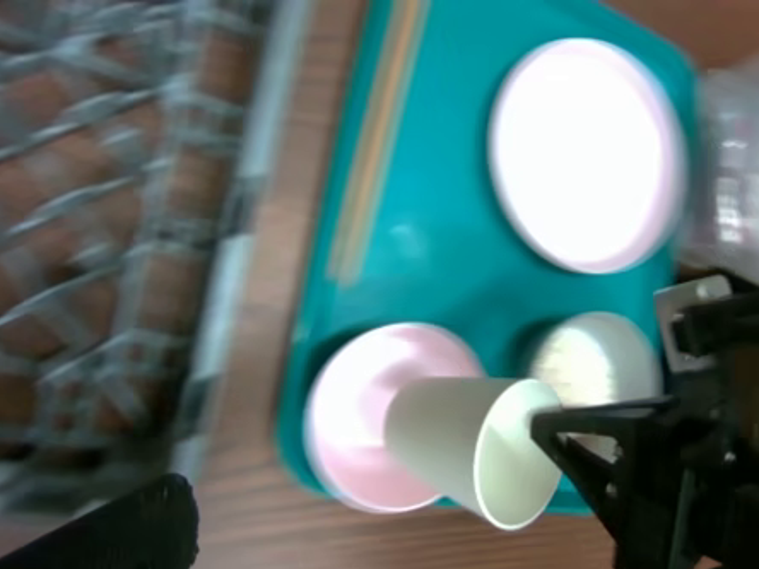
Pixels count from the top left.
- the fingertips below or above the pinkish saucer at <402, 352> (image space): below
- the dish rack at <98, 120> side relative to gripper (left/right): left
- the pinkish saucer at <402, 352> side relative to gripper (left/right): left
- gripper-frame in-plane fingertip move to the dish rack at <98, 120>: left 8.0 inches, then up 1.2 inches
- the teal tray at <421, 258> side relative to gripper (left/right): left
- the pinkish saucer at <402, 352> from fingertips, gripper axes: left 1.6 inches, then down 4.6 inches, then forward 9.8 inches
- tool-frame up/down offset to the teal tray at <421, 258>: down 2.9 inches
